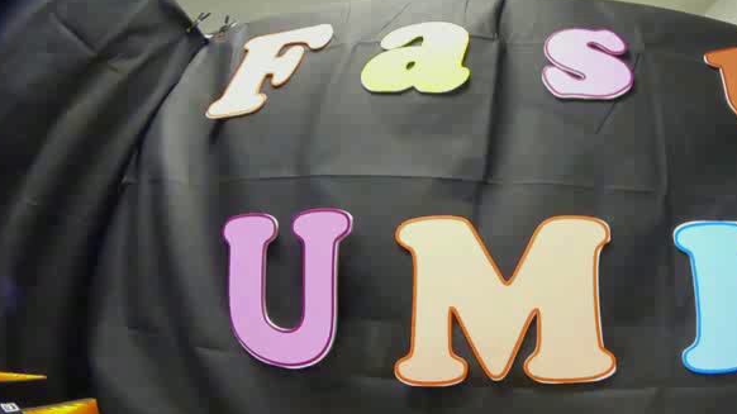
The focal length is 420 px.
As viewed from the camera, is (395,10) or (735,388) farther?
(395,10)

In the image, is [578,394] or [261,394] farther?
[261,394]

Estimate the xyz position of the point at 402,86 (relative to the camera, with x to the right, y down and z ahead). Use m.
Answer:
(0.054, -0.303, 0.877)

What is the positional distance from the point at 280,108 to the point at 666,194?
831 mm

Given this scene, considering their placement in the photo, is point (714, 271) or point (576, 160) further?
point (576, 160)

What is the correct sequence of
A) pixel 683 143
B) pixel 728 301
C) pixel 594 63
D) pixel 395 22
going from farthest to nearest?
pixel 395 22 > pixel 594 63 > pixel 683 143 > pixel 728 301

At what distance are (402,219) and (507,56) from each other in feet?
1.695

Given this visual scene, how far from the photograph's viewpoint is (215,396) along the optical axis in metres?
0.718

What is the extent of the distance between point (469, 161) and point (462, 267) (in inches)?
9.22

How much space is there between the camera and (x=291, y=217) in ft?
2.653

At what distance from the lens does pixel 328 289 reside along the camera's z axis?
28.44 inches

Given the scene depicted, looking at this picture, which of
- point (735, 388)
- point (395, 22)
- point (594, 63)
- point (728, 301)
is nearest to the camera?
point (735, 388)

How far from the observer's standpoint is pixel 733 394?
1.281 feet

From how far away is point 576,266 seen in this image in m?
0.604

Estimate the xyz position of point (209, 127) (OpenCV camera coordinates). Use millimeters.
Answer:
(-377, -210, 859)

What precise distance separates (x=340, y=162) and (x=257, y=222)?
20.8 cm

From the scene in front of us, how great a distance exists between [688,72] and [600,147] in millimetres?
381

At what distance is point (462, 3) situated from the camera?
3.170ft

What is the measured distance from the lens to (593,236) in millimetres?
618

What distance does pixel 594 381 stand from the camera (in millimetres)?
513

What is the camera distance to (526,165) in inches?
28.62

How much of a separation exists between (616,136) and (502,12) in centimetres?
54.3

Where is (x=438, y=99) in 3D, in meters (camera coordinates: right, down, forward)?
(0.134, -0.264, 0.846)
